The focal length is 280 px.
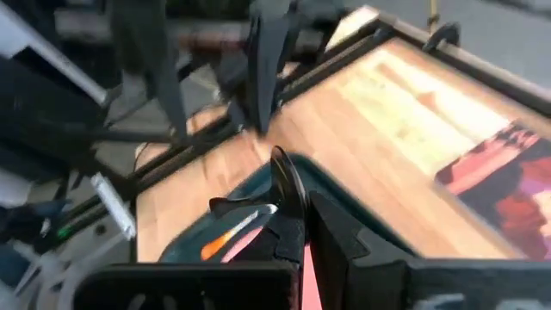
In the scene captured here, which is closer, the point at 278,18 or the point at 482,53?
the point at 278,18

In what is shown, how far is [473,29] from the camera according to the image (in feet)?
5.703

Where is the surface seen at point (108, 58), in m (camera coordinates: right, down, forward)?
(-0.115, -0.065, 0.185)

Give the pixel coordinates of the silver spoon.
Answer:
(287,186)

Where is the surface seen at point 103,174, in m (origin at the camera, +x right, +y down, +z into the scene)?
(-0.390, 0.040, 0.609)

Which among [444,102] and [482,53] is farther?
[482,53]

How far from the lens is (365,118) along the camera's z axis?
0.546 m

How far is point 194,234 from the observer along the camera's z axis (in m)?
0.520

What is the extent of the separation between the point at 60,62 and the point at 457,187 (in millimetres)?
3748

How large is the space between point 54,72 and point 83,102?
0.431 m

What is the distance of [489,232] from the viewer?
0.355 m

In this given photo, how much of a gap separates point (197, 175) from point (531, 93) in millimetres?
631

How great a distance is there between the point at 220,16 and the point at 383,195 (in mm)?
360

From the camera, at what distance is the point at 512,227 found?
0.343 meters

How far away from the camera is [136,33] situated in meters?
0.153

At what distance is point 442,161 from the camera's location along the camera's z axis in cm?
43.5

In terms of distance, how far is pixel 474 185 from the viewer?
388 millimetres

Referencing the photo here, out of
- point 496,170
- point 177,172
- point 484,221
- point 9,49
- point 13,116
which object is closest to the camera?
point 484,221
